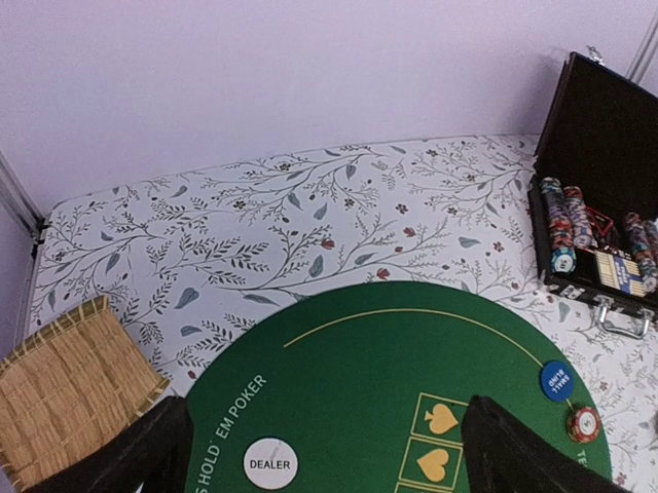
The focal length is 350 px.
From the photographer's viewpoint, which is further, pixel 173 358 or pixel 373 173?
pixel 373 173

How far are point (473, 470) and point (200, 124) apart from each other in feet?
1.504

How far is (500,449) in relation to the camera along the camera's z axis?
0.226 feet

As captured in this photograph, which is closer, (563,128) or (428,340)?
(428,340)

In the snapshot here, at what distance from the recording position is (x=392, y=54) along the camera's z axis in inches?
16.50

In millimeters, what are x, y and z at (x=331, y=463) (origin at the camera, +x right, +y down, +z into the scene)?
(5, 196, 267)

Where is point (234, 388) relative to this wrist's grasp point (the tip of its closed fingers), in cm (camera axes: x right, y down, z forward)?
(-8.6, 8.6, 20.9)

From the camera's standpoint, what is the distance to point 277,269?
38.9 cm

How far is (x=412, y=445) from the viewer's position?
0.280 m

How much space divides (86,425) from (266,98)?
43.1cm

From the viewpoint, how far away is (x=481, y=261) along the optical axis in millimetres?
415

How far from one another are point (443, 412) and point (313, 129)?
40.0 cm

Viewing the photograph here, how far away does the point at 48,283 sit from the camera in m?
0.347

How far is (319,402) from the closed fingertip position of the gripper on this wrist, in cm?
23.0

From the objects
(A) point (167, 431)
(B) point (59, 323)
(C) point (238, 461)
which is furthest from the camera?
(B) point (59, 323)

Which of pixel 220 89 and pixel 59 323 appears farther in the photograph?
pixel 220 89

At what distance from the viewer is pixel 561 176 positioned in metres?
0.476

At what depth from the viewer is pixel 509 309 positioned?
37.2cm

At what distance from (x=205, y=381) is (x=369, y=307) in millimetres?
185

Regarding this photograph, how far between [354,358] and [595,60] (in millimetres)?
546

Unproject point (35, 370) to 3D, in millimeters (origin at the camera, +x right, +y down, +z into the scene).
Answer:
(-309, 137, 266)

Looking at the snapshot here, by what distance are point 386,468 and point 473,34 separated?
0.546 metres

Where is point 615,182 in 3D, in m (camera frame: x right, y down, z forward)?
(0.495, -0.102, 0.454)

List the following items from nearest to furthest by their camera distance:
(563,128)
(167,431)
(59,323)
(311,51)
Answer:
1. (167,431)
2. (59,323)
3. (311,51)
4. (563,128)

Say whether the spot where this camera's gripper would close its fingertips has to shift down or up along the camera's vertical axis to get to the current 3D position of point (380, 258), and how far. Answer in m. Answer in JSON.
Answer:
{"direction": "up", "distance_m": 0.033}

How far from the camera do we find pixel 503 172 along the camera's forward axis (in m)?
0.529

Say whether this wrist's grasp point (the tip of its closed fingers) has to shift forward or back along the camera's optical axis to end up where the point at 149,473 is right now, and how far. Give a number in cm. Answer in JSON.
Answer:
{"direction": "back", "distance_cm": 2.4}
